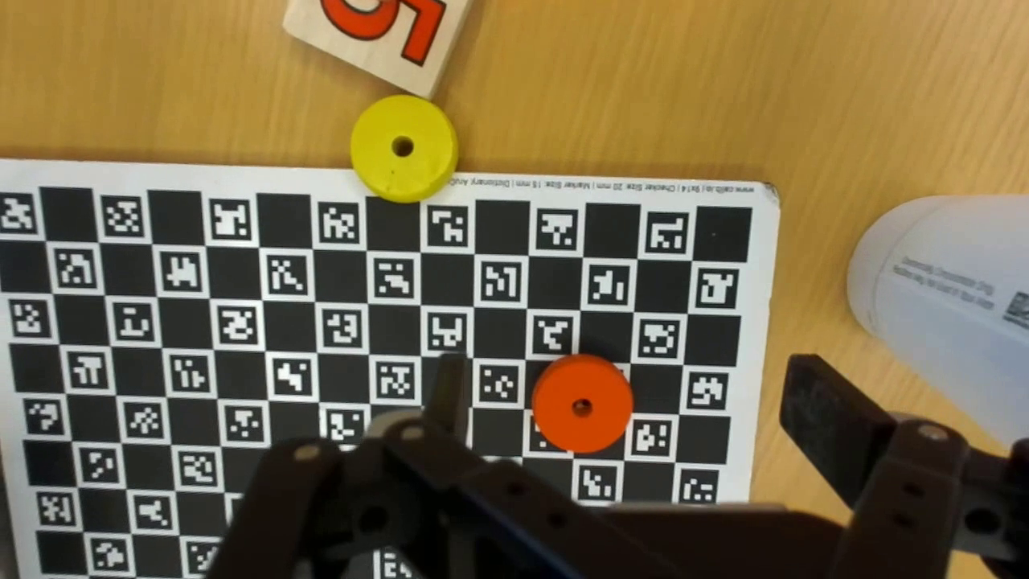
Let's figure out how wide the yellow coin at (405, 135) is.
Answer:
About 3.6 centimetres across.
